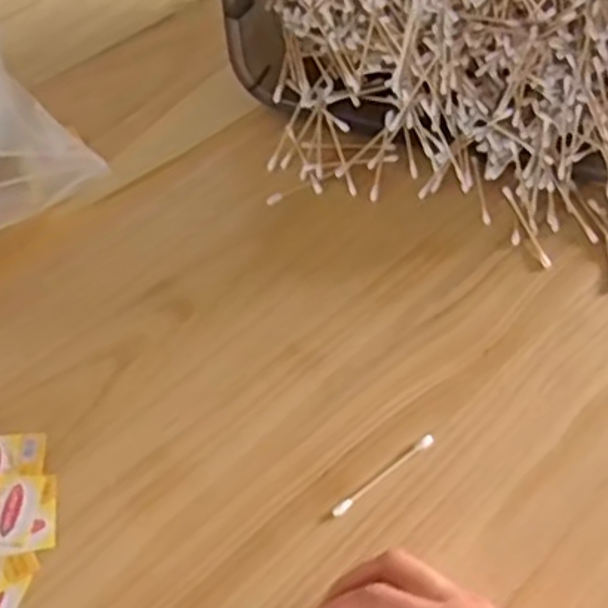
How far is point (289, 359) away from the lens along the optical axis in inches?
21.32

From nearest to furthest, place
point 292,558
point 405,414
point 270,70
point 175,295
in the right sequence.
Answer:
point 292,558, point 405,414, point 175,295, point 270,70

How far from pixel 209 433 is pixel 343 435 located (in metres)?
0.079

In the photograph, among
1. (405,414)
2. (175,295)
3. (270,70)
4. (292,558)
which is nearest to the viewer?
(292,558)

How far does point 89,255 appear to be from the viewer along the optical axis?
0.587 metres

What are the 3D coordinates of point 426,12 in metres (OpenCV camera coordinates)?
(0.086, -0.205, 0.589)

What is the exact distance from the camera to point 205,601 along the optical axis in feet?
1.511

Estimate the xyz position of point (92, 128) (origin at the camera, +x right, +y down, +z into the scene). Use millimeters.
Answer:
(-161, -136, 675)

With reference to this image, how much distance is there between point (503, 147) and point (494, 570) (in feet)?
0.986

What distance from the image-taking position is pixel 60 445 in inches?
20.42

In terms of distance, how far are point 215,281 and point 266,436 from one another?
0.119 meters

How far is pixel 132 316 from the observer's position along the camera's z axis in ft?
1.849

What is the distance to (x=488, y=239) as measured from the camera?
1.935 feet

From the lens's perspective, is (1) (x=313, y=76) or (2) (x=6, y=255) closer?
(2) (x=6, y=255)

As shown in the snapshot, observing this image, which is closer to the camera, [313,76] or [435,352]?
[435,352]

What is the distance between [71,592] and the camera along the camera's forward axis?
0.472 metres

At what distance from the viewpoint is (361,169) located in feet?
2.051

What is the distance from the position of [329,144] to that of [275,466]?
25.5cm

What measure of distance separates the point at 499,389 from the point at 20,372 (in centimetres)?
29.3

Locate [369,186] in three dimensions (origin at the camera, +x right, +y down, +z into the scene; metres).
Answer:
(0.049, -0.086, 0.618)

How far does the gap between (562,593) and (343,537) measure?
0.400 feet

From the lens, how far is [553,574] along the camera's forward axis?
45.8 centimetres

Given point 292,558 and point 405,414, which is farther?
point 405,414
